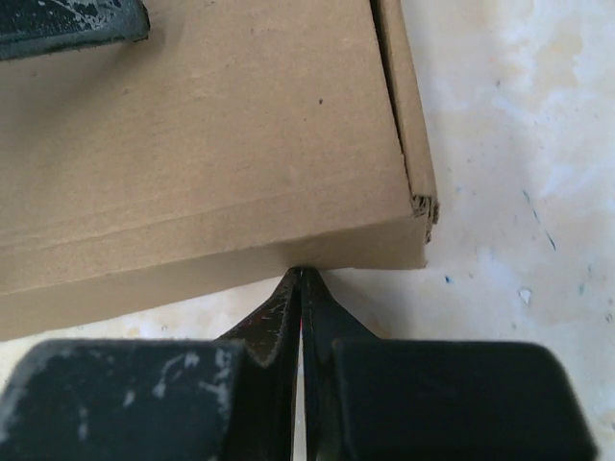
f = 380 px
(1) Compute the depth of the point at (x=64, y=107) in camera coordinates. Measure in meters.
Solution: 0.126 m from the camera.
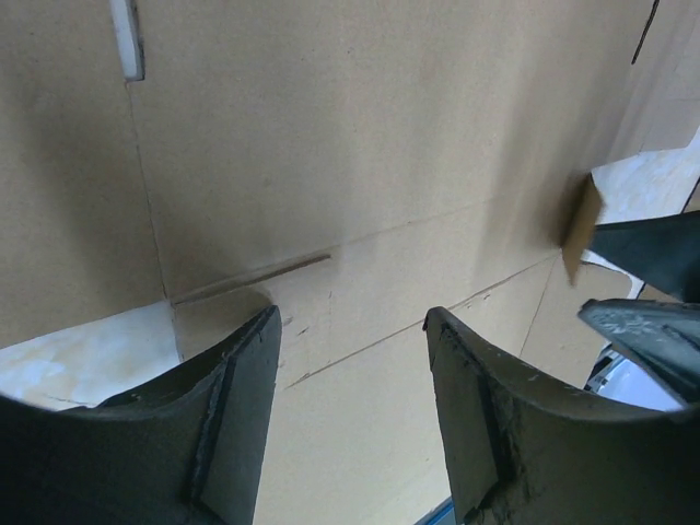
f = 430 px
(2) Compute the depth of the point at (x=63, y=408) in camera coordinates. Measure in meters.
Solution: 0.120 m from the camera.
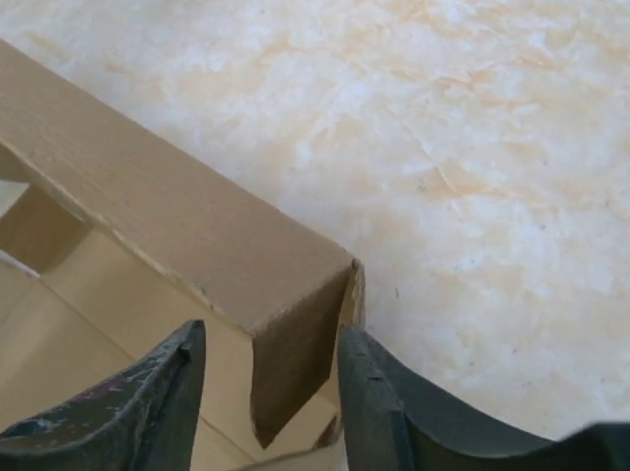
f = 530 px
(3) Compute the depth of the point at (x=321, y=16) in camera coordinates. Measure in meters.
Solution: 0.481 m from the camera.
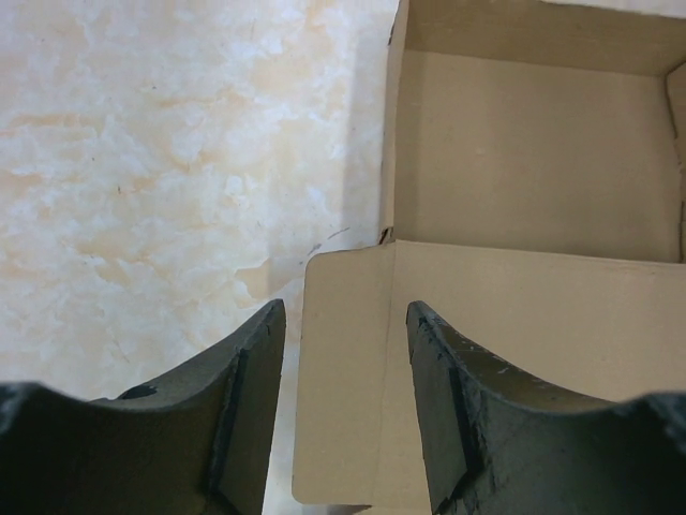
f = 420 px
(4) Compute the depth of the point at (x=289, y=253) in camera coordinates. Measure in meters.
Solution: 0.324 m from the camera.
